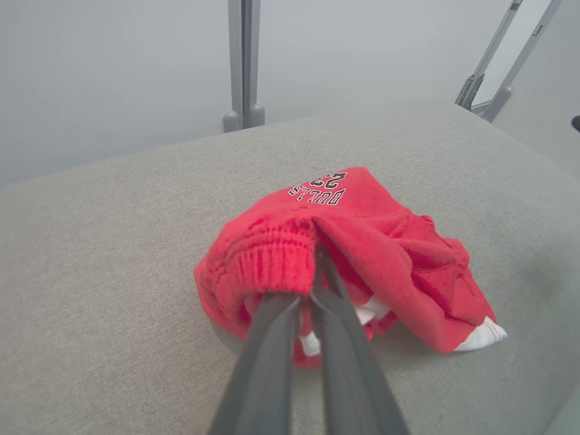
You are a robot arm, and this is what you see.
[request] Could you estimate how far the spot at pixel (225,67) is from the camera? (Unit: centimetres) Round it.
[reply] 66 cm
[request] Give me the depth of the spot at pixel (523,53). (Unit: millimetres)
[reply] 971 mm
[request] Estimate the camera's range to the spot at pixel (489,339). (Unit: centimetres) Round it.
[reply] 25 cm
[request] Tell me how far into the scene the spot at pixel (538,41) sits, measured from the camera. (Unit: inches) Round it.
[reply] 36 in
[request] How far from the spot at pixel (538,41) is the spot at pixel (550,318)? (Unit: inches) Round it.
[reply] 43 in
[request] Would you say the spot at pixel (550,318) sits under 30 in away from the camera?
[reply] yes
